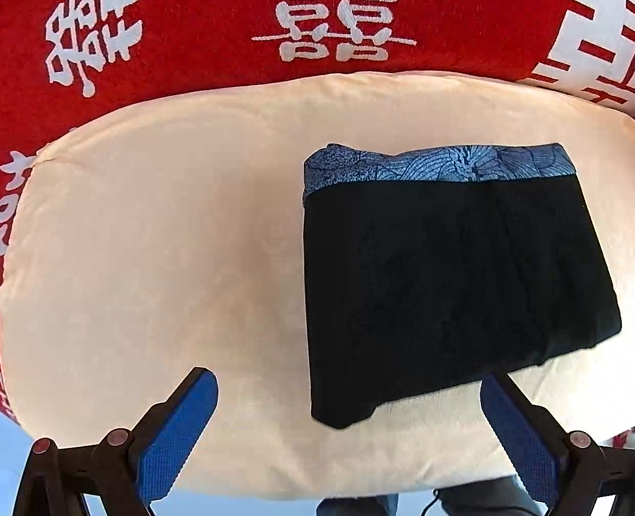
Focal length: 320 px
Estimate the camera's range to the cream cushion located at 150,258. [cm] 32.8 cm.
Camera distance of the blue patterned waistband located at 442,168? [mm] 236 mm.
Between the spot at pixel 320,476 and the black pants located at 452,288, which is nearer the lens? The black pants located at 452,288.
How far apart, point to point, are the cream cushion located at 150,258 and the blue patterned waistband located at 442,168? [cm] 31.9 cm.
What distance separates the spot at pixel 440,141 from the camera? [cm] 33.1 cm.
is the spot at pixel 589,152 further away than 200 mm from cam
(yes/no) Yes.
